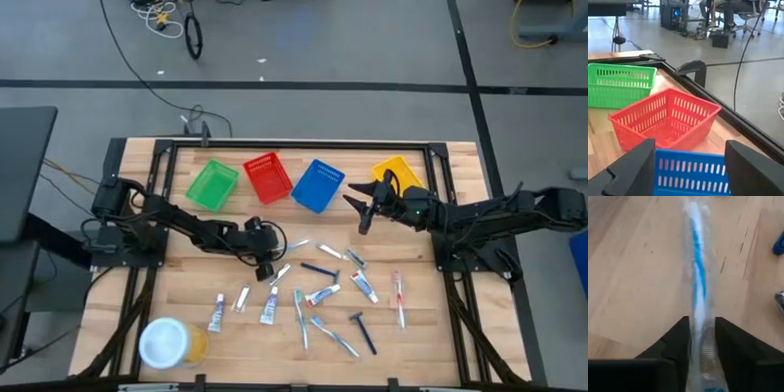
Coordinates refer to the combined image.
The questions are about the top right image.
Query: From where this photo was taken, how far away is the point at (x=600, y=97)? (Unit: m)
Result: Approximately 0.468 m
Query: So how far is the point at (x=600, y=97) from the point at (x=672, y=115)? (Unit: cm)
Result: Approximately 14.3 cm
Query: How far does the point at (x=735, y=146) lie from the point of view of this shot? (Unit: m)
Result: Approximately 0.096 m
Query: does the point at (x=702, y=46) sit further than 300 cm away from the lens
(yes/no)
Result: Yes
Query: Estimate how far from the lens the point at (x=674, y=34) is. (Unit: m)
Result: Approximately 4.537 m
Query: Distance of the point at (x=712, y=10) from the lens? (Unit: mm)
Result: Approximately 4316 mm
